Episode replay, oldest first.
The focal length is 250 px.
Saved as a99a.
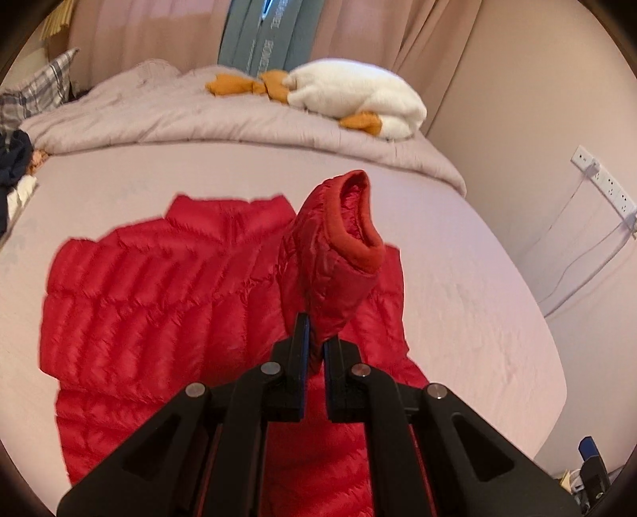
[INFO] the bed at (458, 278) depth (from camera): 41 cm
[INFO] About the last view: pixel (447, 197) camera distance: 65 cm
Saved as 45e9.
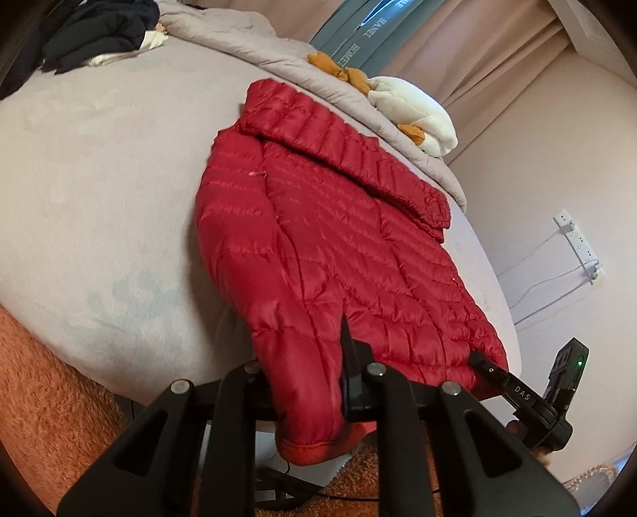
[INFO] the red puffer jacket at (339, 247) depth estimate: 22 cm
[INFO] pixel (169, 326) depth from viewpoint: 13 cm
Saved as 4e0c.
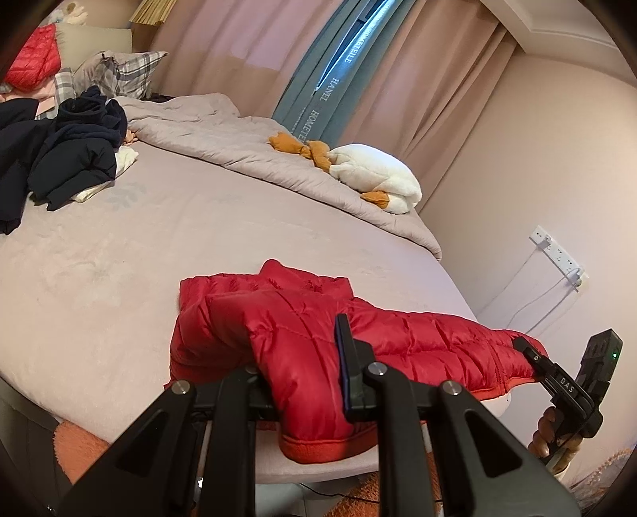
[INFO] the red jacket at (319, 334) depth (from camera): 10 cm
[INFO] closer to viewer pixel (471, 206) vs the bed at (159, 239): the bed at (159, 239)
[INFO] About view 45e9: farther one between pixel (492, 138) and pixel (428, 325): pixel (492, 138)
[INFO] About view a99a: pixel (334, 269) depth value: 10 cm
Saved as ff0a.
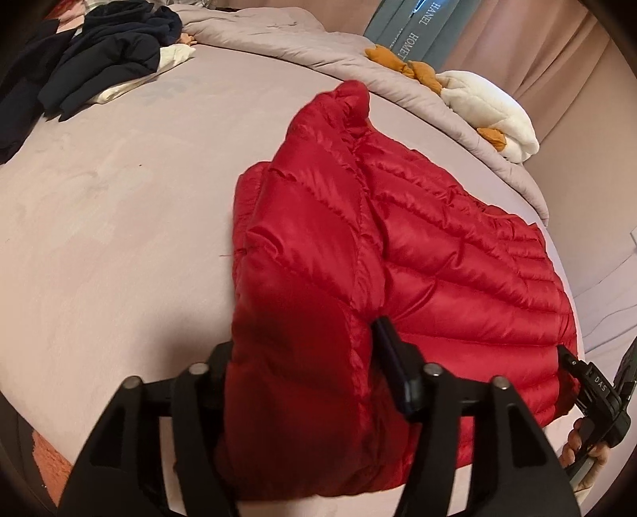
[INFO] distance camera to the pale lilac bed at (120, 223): 15 cm
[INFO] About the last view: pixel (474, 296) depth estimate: 12 cm
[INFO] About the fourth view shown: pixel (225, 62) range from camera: 39 cm
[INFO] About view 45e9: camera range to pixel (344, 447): 7 cm
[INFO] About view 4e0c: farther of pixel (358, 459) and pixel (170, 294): pixel (170, 294)
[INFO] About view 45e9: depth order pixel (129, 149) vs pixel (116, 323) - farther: pixel (129, 149)
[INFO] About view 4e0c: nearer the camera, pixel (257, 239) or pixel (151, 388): pixel (151, 388)
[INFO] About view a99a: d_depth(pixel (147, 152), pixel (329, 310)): 32 cm
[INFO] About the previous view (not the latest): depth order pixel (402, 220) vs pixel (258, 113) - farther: pixel (258, 113)
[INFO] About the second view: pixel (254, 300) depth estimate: 10 cm
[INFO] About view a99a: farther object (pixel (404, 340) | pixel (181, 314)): pixel (404, 340)
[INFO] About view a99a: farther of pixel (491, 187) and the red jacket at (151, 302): pixel (491, 187)
